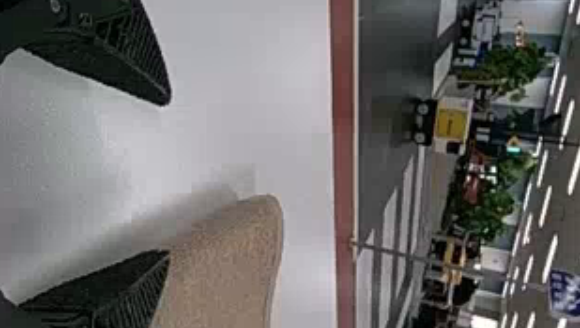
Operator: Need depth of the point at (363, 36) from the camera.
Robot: The depth is 306.3 cm.
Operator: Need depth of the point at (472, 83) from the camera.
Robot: The depth is 787.2 cm.
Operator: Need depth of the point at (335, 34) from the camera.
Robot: The depth is 260.0 cm.
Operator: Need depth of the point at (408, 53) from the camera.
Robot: The depth is 446.3 cm.
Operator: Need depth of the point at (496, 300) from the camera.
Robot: The depth is 1035.0 cm.
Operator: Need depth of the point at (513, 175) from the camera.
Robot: The depth is 1146.4 cm.
